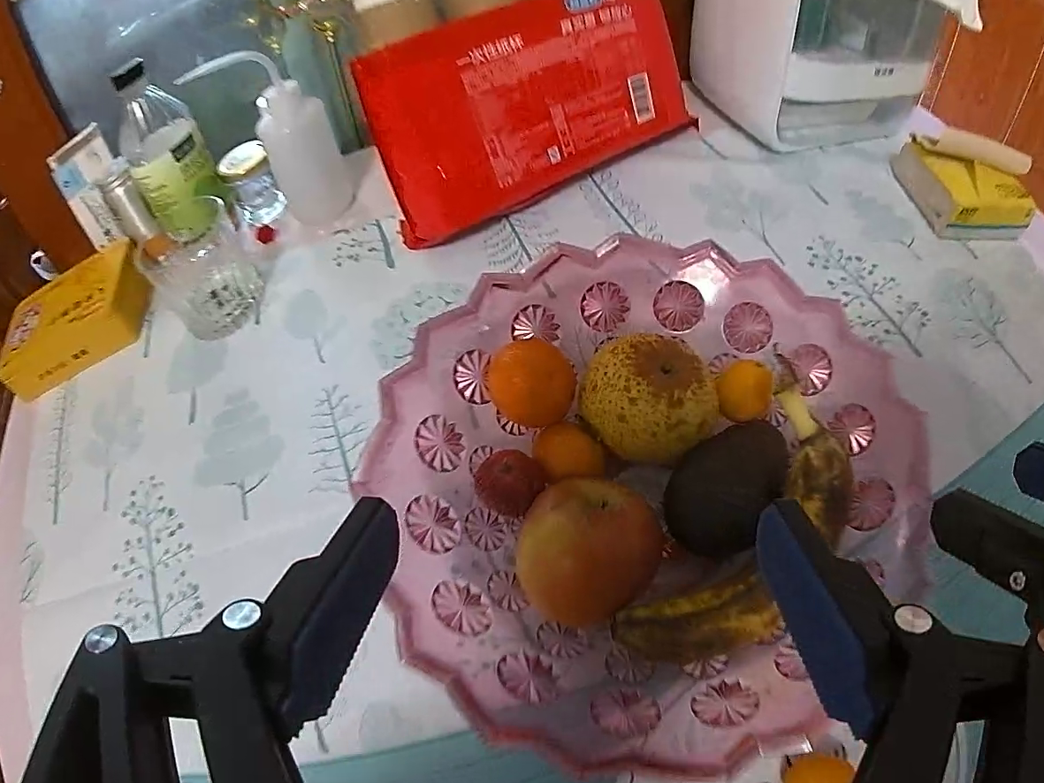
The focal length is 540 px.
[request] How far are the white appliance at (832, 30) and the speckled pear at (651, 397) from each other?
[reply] 37.5 cm.
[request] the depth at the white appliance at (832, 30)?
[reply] 36.7 cm.
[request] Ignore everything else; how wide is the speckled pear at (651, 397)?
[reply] 6.6 cm.
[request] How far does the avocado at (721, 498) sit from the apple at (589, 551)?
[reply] 6.8 cm.
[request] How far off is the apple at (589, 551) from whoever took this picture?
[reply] 21.5 cm.
